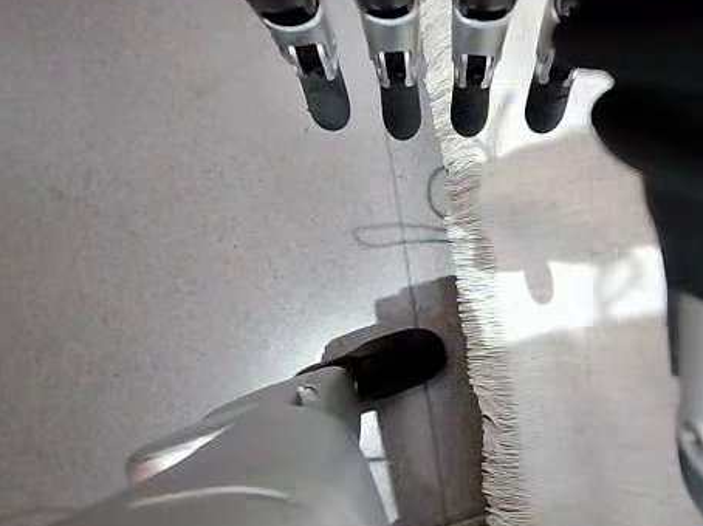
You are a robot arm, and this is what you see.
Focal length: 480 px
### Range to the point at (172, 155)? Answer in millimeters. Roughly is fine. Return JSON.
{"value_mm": 644}

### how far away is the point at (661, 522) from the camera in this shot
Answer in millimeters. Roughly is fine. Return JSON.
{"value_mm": 255}

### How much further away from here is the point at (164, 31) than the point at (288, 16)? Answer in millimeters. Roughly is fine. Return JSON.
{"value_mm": 546}

